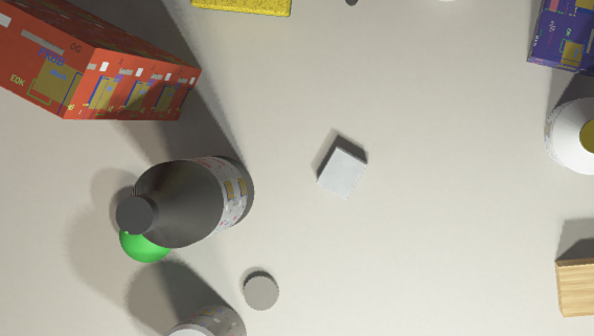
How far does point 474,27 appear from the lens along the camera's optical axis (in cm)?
112.3

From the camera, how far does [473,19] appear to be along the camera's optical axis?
112.3cm

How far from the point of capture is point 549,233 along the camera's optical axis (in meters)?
1.120

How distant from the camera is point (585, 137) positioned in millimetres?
950

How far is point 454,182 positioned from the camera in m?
1.132

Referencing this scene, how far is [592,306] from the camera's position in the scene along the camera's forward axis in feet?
3.506

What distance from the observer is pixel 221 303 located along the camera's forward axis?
1.171m

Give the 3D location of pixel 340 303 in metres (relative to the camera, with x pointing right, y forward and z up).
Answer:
(0.044, 1.153, -0.138)

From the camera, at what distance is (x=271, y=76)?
115.5cm

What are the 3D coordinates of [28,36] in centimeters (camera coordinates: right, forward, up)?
(-19.8, 83.8, 9.7)

